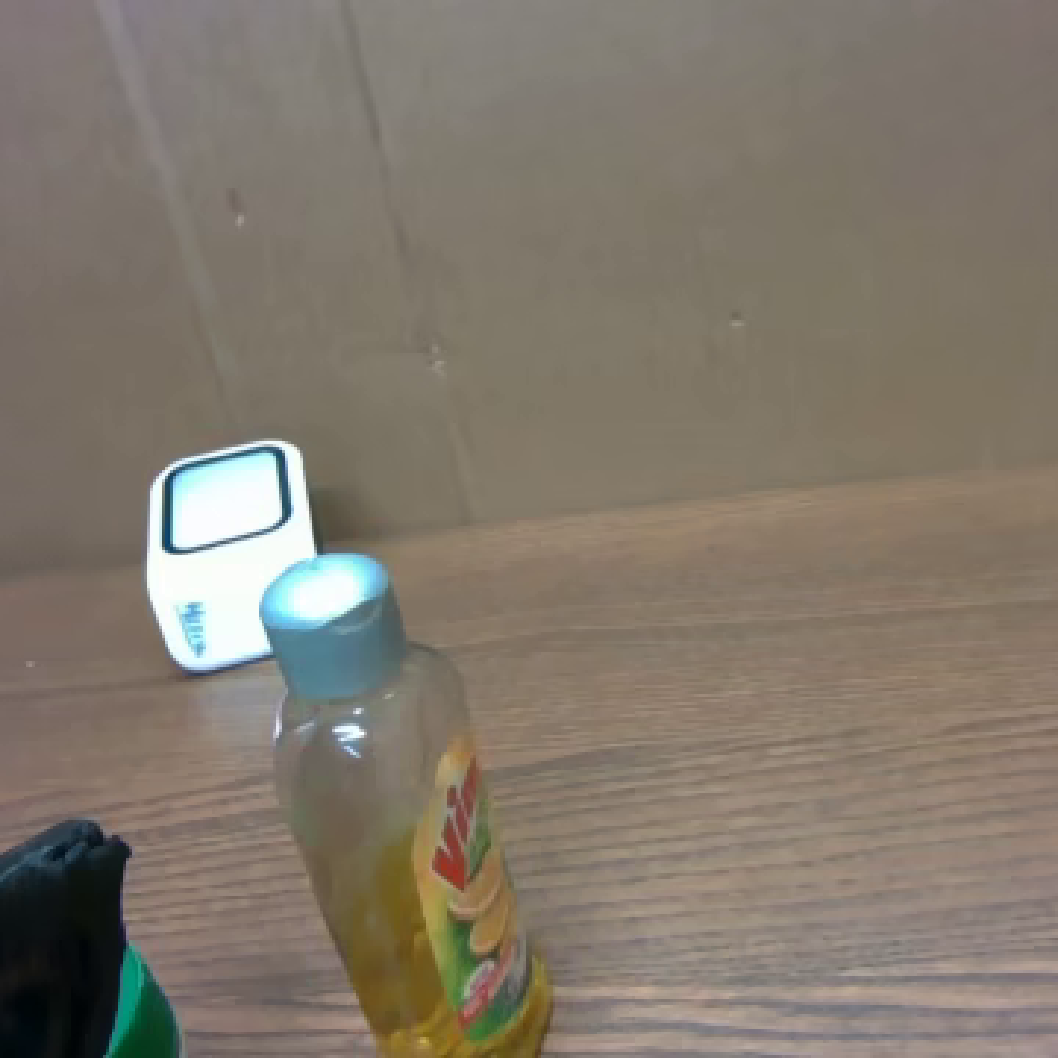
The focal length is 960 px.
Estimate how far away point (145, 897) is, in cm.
37.3
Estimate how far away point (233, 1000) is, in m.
0.321
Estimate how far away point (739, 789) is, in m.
0.378
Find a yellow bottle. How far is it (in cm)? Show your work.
Pixel: (377, 753)
Edges: (299, 844), (482, 790)
Size in pixels = √((482 − 299)² + (844 − 790)²) = 191 px
Physical size ≈ 4.7 cm
Distance = focal length × physical size ÷ size in pixels = 960 × 4.7 ÷ 191 = 23.6 cm
